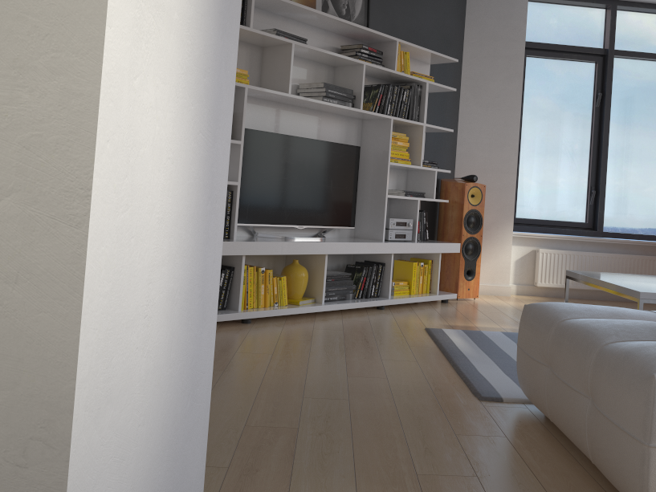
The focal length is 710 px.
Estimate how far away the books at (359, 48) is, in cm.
537.7
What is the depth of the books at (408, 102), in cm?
579.1
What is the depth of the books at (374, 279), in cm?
537.1
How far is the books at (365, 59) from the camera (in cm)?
536.9
